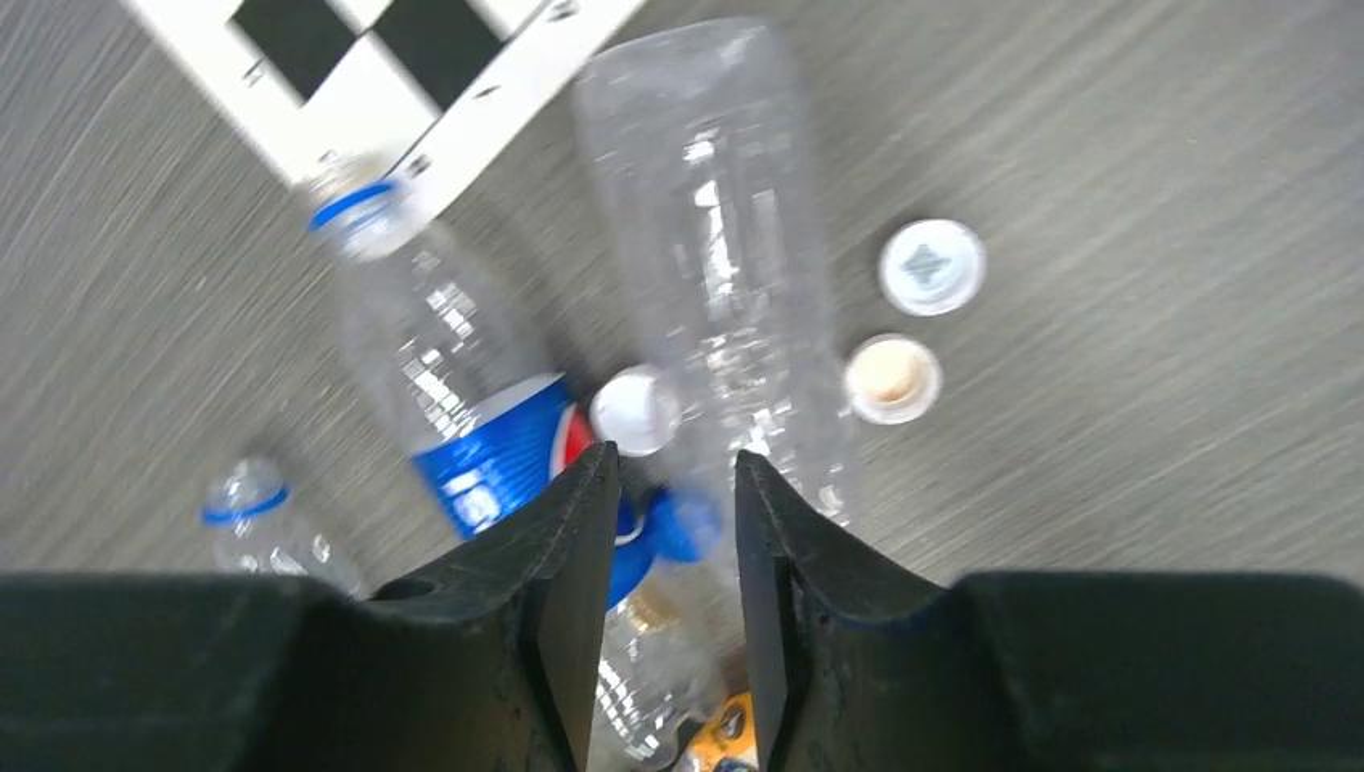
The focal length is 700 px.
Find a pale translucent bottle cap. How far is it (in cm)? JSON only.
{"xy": [637, 410], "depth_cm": 25.4}
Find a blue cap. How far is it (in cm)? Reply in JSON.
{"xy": [684, 526], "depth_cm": 26.9}
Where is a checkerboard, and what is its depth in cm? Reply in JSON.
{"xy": [409, 81], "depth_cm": 24.0}
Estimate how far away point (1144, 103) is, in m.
0.209
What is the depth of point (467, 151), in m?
0.245
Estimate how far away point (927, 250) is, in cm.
22.7
